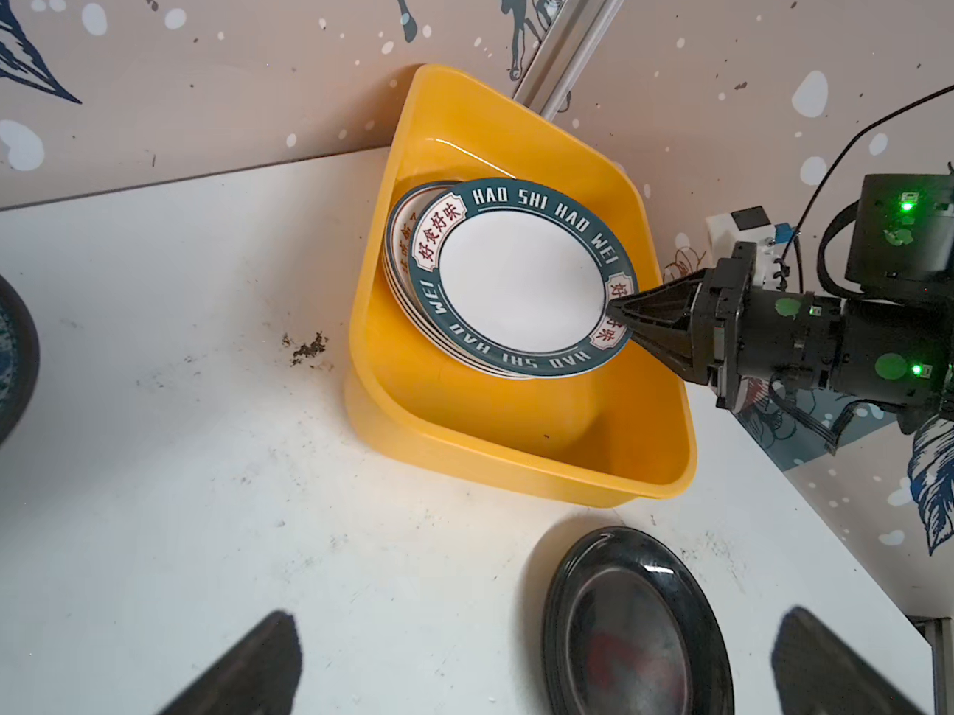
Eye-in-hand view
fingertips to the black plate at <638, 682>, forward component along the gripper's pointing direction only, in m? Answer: About 0.129 m, forward only.
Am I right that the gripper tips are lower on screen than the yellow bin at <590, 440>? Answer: Yes.
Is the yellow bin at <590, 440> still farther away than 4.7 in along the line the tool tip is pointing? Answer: Yes.
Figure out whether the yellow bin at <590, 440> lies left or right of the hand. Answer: It's right for the yellow bin at <590, 440>.
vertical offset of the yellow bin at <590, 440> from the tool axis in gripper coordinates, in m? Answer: In gripper coordinates, the vertical correction needed to align with the yellow bin at <590, 440> is 0.155 m down.
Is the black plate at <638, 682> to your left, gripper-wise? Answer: No.
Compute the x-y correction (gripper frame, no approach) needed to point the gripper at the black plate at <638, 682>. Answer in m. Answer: The gripper should go 0.068 m to the right and 0.229 m down.
